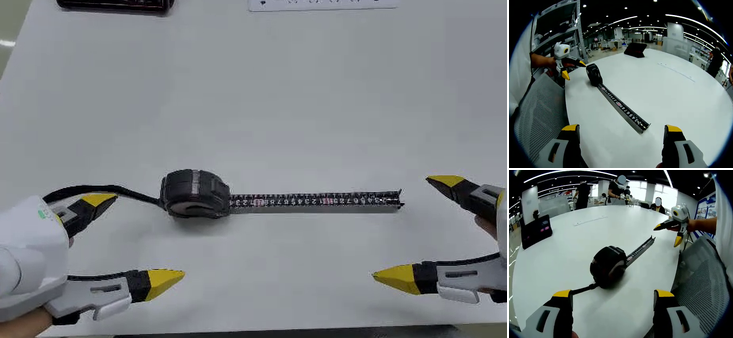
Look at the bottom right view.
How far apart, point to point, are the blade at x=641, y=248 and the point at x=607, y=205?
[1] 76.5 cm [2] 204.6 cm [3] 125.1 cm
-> 3
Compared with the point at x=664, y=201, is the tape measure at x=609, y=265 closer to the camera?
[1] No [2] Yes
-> 2
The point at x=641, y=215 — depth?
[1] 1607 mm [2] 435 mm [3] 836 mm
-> 3
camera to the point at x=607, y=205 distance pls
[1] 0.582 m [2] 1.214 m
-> 2
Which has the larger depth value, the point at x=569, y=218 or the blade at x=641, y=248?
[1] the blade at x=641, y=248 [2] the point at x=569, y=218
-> 2
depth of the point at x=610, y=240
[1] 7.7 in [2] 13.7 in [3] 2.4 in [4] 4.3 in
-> 2
